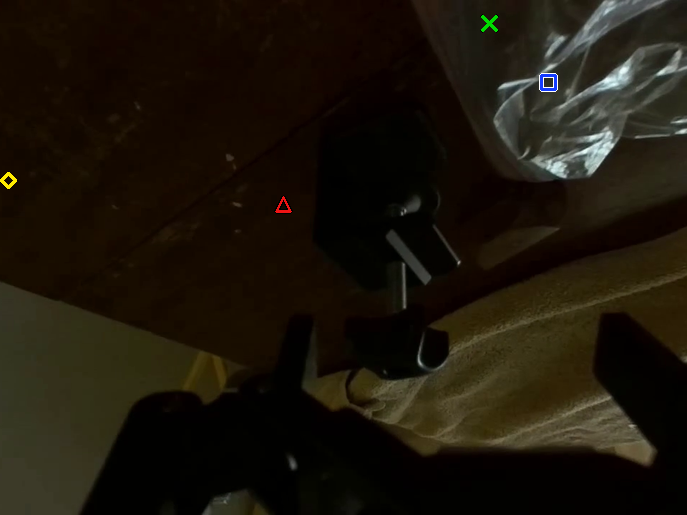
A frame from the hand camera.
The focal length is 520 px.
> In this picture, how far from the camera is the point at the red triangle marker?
31.0 cm
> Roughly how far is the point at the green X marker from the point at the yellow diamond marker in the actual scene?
26.6 cm
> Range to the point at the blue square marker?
20.1 cm
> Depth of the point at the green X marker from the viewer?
18.3 cm
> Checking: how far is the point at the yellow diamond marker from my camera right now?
29.8 cm
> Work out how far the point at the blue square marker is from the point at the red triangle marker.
16.2 cm
